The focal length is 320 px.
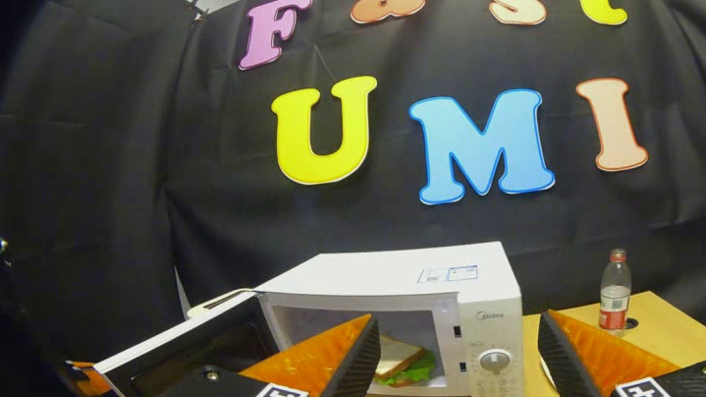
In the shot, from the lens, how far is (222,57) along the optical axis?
3.335 ft

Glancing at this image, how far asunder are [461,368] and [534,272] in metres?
0.42

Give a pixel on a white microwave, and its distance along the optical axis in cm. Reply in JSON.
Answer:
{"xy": [410, 282], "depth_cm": 44.3}

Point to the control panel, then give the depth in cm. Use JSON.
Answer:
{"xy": [496, 372], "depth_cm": 33.4}

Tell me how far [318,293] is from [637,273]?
792 millimetres

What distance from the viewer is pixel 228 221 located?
0.96 m

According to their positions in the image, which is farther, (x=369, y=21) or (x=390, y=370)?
(x=369, y=21)

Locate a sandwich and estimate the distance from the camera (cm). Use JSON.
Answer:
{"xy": [405, 362], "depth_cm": 45.2}

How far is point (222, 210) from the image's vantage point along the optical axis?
96.7 cm

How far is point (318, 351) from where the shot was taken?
12.1cm

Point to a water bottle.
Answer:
(616, 290)

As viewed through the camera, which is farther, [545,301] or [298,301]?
[545,301]

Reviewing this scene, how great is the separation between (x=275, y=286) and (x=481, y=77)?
0.73 m

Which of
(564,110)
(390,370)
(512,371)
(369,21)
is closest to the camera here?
(512,371)

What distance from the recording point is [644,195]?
55.3 centimetres

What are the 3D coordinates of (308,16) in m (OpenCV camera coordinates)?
(-0.203, -0.679, 0.903)

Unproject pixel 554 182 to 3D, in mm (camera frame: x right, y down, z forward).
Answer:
(489, -43, 653)

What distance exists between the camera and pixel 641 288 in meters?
0.54

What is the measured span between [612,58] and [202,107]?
1361 millimetres

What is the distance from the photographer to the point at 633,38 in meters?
0.55

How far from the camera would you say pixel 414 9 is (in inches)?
31.01
